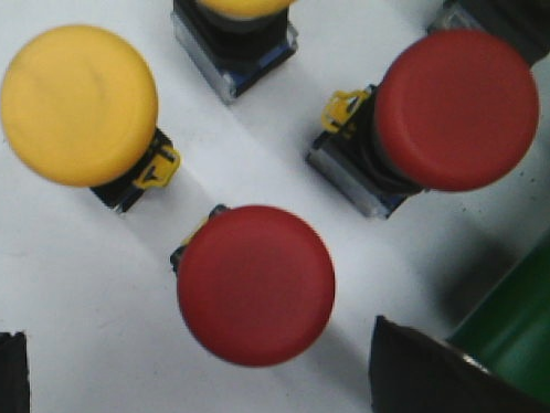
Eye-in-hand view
**Not the length, the width: how wide is the yellow button (inches)? Tell me briefly.**
Best guess: 1.5 inches.

**From this vantage point, how far off is the yellow button (inches)? Tell me briefly.**
It's roughly 5.1 inches from the lens.

